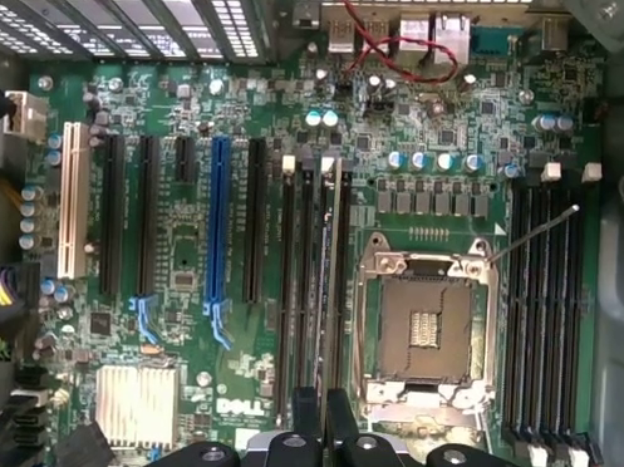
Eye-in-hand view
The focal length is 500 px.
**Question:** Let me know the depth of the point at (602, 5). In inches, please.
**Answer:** Roughly 8.1in from the viewpoint.

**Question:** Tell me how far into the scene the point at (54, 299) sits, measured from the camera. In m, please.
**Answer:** Roughly 0.272m from the viewpoint.

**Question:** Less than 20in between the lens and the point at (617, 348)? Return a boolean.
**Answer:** true

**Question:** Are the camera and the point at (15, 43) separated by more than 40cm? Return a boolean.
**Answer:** false

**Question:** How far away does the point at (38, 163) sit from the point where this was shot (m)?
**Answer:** About 0.275m from the camera.

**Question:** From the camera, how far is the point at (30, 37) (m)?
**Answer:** That's 0.237m.

